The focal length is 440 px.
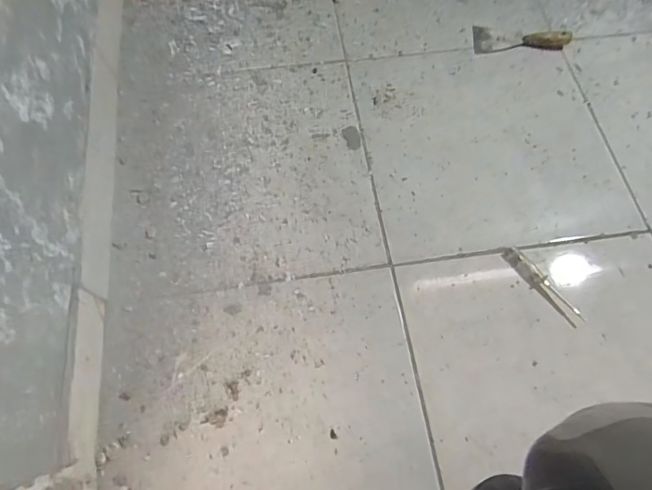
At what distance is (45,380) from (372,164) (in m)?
0.52

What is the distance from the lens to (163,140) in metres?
0.73

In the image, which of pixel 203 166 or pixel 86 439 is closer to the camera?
pixel 86 439

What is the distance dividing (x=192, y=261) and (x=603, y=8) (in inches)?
34.84

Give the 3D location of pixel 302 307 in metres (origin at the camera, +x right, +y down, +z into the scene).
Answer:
(-0.033, 0.087, 0.616)

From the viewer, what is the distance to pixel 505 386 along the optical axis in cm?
57.8

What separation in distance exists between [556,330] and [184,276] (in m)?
0.52

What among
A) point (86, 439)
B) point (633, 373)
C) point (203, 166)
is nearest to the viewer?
point (86, 439)

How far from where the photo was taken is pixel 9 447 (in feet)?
1.27

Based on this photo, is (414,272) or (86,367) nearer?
(86,367)

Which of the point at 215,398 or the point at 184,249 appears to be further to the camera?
the point at 184,249

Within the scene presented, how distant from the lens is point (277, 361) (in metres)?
0.59

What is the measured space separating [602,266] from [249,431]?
1.771ft

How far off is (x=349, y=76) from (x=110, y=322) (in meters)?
0.56

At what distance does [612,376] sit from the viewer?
59.1 centimetres

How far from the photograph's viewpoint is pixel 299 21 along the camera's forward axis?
0.82m

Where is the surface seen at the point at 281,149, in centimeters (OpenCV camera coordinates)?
(-7.3, -15.6, 72.1)

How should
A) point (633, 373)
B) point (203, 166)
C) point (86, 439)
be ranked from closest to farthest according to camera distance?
point (86, 439), point (633, 373), point (203, 166)

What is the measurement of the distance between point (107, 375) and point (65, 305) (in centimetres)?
12.2

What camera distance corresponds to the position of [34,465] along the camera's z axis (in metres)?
0.42

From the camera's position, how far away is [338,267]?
2.107ft

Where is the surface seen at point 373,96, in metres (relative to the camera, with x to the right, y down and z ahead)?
(0.081, -0.256, 0.763)

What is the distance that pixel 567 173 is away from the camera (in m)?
0.70
